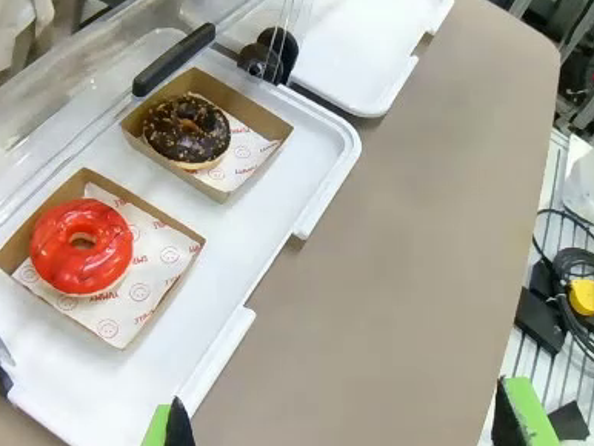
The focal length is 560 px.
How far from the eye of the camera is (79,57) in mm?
380

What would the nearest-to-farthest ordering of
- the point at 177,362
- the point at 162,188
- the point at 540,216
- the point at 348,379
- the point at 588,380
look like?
the point at 177,362, the point at 348,379, the point at 162,188, the point at 588,380, the point at 540,216

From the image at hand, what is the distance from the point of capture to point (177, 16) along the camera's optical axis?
0.417 m

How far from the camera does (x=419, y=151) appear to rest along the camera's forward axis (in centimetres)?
69.2

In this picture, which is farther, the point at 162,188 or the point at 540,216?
the point at 540,216

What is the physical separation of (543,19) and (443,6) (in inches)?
76.07

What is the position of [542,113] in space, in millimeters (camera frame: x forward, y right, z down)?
(840, 400, -181)

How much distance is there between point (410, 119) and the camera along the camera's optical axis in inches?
28.44

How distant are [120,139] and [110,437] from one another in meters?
0.300

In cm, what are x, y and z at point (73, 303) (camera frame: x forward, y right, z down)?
(44.6, -19.1, 6.8)

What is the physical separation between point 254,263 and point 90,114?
224 millimetres

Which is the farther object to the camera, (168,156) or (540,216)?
(540,216)

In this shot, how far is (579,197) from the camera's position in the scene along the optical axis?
97.2 centimetres

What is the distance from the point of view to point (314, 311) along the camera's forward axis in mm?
522

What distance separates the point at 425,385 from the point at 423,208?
217 mm

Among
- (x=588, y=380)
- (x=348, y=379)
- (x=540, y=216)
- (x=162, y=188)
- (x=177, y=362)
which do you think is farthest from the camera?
(x=540, y=216)

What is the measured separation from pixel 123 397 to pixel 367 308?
0.814 feet

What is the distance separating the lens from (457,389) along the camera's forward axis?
51.7cm

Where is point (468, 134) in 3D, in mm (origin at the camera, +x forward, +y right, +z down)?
(744, 238, -123)

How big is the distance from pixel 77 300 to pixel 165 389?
108 mm

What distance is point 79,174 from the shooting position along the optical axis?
1.628 feet

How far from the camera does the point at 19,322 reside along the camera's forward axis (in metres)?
0.423

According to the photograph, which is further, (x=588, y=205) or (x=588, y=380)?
(x=588, y=205)
